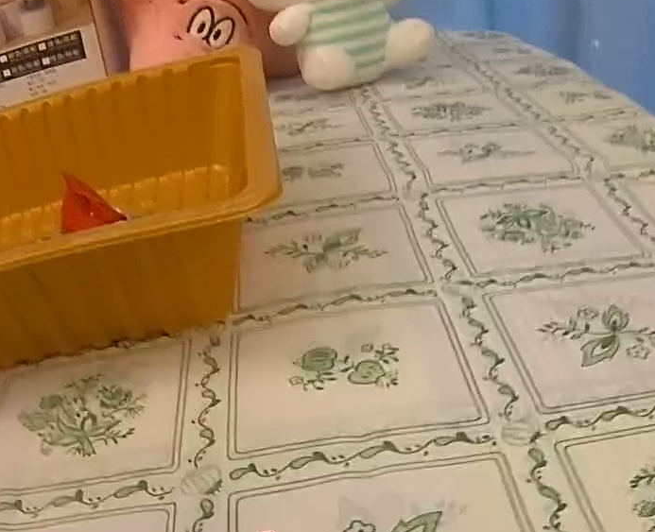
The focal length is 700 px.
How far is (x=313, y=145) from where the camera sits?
17.43 inches

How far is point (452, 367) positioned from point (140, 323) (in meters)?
0.124

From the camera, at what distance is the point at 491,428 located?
0.705 ft

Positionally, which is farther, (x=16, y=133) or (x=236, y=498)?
(x=16, y=133)

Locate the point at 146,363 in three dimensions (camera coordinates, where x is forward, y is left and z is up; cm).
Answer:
(27.1, 7.1, -3.7)

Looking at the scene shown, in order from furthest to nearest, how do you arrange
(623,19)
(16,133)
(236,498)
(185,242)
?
(623,19) > (16,133) > (185,242) > (236,498)

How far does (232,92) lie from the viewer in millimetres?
397

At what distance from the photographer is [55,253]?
0.231 m

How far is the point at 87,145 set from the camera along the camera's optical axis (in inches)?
16.10

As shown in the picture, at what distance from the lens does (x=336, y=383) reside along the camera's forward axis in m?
0.243

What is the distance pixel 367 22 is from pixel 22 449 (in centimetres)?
41.6

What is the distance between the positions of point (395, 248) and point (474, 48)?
1.323 ft

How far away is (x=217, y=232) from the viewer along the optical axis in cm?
25.1

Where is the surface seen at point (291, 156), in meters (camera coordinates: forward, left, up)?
(0.431, 0.022, 0.068)

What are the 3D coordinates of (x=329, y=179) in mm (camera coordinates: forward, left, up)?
(396, -1, 49)

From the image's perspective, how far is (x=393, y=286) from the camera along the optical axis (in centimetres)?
29.4

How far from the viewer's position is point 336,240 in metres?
0.335

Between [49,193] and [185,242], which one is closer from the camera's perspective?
[185,242]

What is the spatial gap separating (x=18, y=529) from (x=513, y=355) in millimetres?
180

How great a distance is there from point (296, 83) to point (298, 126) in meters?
0.123

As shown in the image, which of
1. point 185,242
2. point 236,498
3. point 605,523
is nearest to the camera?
point 605,523

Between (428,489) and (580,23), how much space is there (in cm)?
72.5

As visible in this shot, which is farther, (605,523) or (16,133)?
(16,133)
